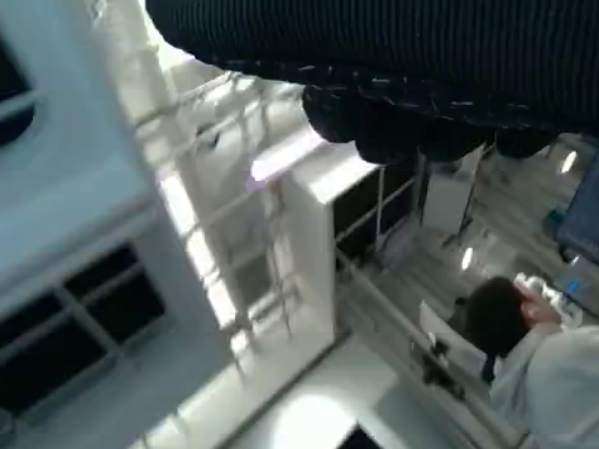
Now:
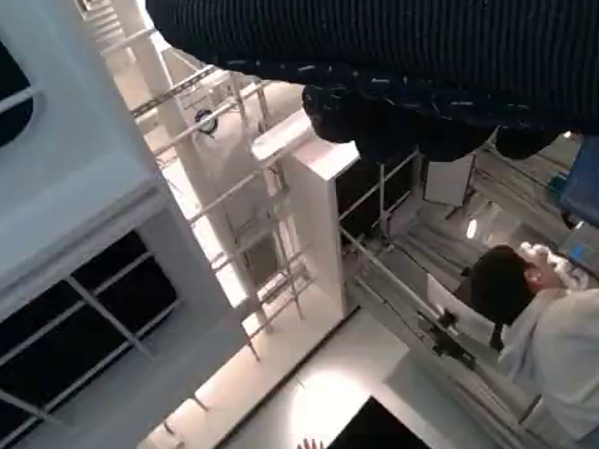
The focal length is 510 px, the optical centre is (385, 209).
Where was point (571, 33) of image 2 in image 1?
on the gripper
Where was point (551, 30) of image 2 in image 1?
on the gripper
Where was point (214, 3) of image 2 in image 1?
on the gripper
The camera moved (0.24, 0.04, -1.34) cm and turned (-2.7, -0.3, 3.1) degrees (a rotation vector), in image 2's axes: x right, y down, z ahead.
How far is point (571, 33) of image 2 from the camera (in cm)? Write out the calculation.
Same point in image 1: it moves with the camera, so can't triangulate
Depth ~ 6.0 cm
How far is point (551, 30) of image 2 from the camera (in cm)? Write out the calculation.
Same point in image 1: it moves with the camera, so can't triangulate
Depth ~ 6.1 cm
